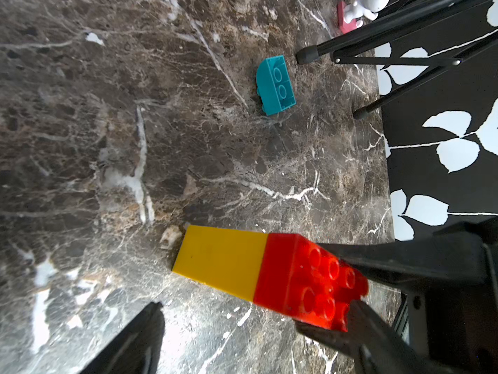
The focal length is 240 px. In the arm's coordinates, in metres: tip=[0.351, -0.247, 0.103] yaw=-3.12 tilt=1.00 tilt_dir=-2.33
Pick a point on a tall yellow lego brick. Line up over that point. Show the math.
Tall yellow lego brick: pixel (219, 258)
Going straight down, the gripper lands at: (154, 277)
Offset right in the picture ≈ 0.015 m
Offset up in the picture ≈ 0.014 m
Picture right, in the arm's axes = (cos(yaw), sin(yaw)) = (cos(-3.12), sin(-3.12)) = (-1.000, -0.022)
Picture up, in the arm's axes = (-sin(yaw), cos(yaw)) = (0.022, -1.000)
Move = offset right × picture right + offset up × picture up = 0.015 × (-1.000, -0.022) + 0.014 × (0.022, -1.000) = (-0.015, -0.014) m
Goal = tip + move = (0.351, -0.247) + (-0.015, -0.014) = (0.336, -0.261) m
Length of the move = √((-0.015)² + (-0.014)²) = 0.021 m
Lined up to begin with (within 0.02 m)? 0.021 ≥ 0.02, so no
